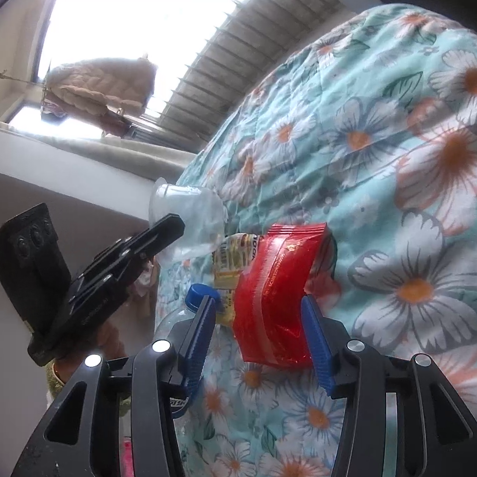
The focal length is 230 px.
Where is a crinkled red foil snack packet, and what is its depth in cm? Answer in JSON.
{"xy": [275, 292], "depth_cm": 12.9}
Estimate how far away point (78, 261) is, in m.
1.189
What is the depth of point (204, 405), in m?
0.204
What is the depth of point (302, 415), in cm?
11.8
